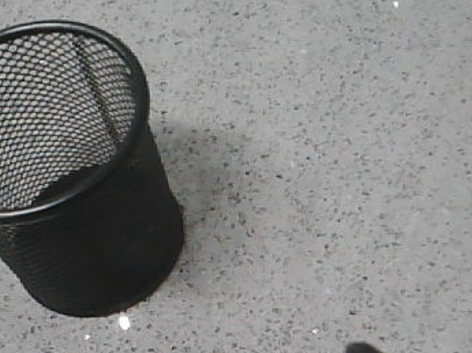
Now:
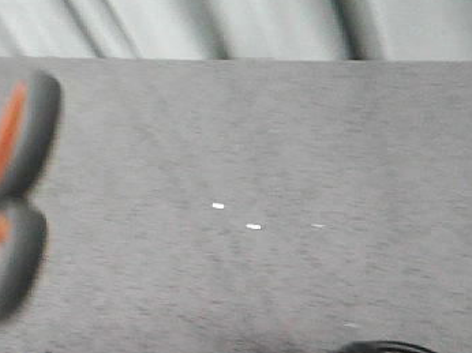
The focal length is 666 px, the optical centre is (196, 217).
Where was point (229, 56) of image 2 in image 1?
out of view
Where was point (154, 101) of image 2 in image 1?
out of view
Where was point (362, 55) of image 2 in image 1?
out of view
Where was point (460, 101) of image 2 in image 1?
out of view
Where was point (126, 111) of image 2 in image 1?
out of view
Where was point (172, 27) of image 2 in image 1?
out of view
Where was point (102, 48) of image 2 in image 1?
out of view
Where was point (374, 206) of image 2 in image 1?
out of view
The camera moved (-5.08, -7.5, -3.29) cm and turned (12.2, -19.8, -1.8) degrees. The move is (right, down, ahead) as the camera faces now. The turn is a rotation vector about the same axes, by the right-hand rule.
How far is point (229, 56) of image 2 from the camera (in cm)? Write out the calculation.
In image 1: out of view, so can't triangulate
Depth by eye: about 75.4 cm
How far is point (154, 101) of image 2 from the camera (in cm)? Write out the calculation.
In image 1: out of view, so can't triangulate
Depth by eye: about 72.4 cm
